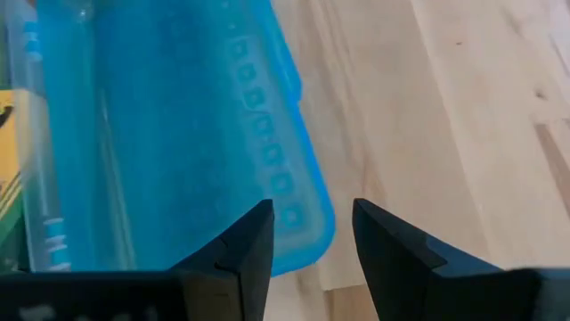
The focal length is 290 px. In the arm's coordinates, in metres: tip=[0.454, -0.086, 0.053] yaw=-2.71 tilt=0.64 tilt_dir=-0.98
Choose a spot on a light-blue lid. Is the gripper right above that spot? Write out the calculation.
Light-blue lid: at (178, 125)
Spot straight below the gripper: (318, 221)
Offset right in the image: about -0.085 m
Offset up in the image: about 0.059 m
Image right, in the arm's axes = (cos(yaw), sin(yaw)) = (cos(-2.71), sin(-2.71)) = (-0.908, -0.418)
Image up, in the arm's axes = (-sin(yaw), cos(yaw)) = (0.418, -0.908)
Move = offset right * image right + offset up * image up = -0.085 * (-0.908, -0.418) + 0.059 * (0.418, -0.908) = (0.102, -0.018) m
Goal = tip + move = (0.454, -0.086) + (0.102, -0.018) = (0.556, -0.104) m
Distance to move = sqrt(0.102^2 + (-0.018)^2) = 0.104 m
Lined up (within 0.02 m)? 0.104 >= 0.02, so no
